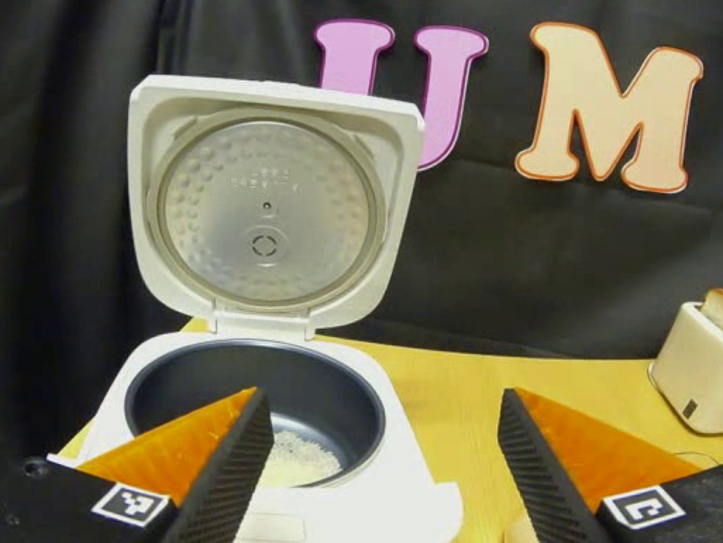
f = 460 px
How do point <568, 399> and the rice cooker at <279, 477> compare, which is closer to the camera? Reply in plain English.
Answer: Should be the rice cooker at <279, 477>.
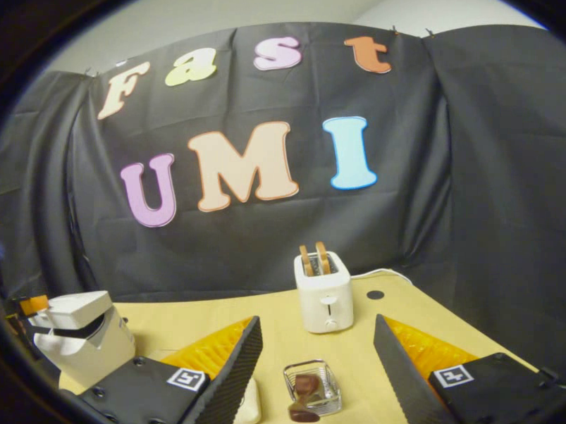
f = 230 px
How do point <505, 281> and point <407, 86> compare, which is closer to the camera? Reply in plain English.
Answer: Should be point <505, 281>.
